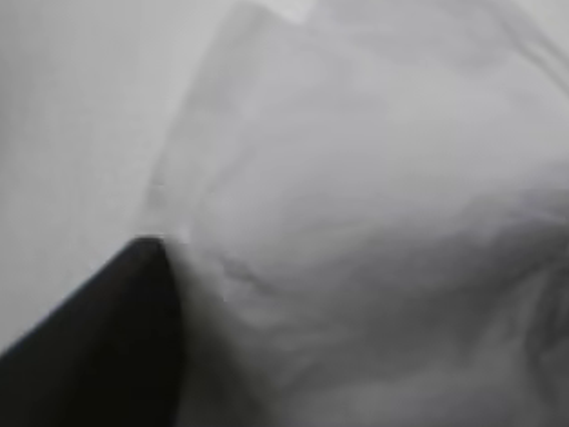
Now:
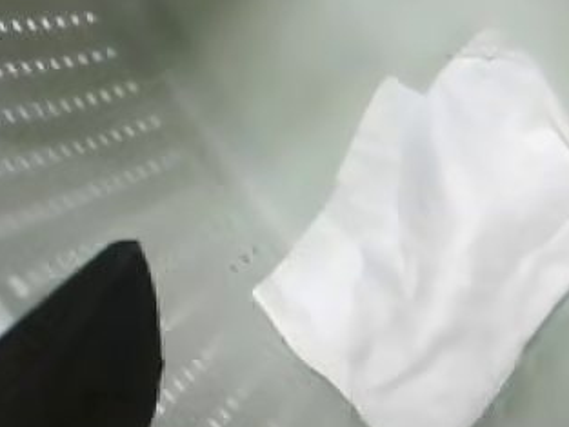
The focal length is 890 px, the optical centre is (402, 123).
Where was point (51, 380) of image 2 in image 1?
on the gripper
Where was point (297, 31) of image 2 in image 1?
out of view
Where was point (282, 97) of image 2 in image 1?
out of view
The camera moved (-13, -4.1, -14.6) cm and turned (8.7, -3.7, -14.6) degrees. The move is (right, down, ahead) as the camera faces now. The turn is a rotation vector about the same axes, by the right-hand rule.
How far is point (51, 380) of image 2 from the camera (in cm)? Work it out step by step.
In image 1: it moves with the camera, so can't triangulate
Depth ≈ 8.6 cm
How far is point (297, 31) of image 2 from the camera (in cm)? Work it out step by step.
In image 1: out of view, so can't triangulate
Depth ≈ 30.2 cm
